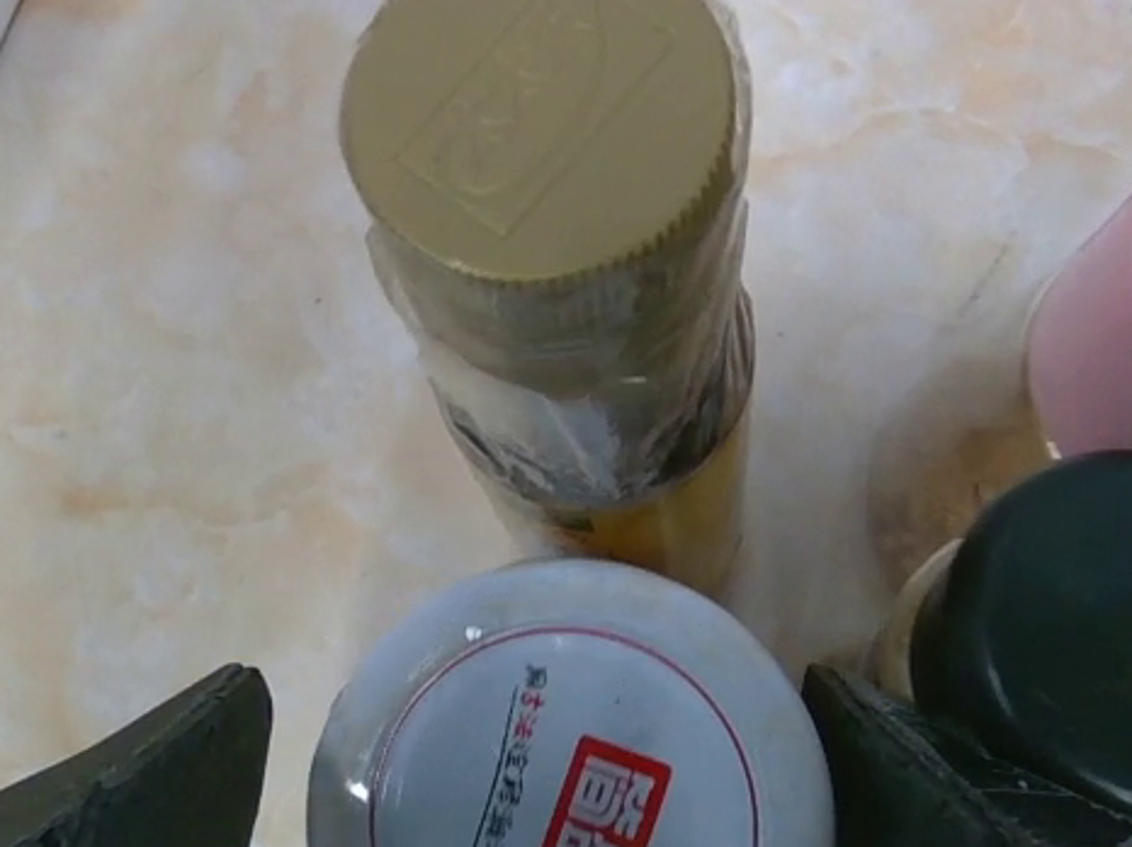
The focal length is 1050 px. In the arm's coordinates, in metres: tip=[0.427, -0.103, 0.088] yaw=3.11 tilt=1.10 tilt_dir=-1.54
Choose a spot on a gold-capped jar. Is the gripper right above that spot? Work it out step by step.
Gold-capped jar: pixel (545, 95)
Going straight down, the gripper lands at: (529, 694)
Gap right in the image ≈ 0.011 m
Gap up in the image ≈ 0.033 m
Image right, in the arm's axes = (cos(yaw), sin(yaw)) = (cos(3.11), sin(3.11)) = (-1.000, 0.032)
Image up, in the arm's axes = (-sin(yaw), cos(yaw)) = (-0.032, -1.000)
Move = gap right * image right + gap up * image up = 0.011 * (-1.000, 0.032) + 0.033 * (-0.032, -1.000) = (-0.012, -0.033) m
Goal = tip + move = (0.427, -0.103) + (-0.012, -0.033) = (0.415, -0.136) m
Length of the move = sqrt((-0.012)^2 + (-0.033)^2) = 0.035 m
Lined up (within 0.02 m)? 0.035 >= 0.02, so no
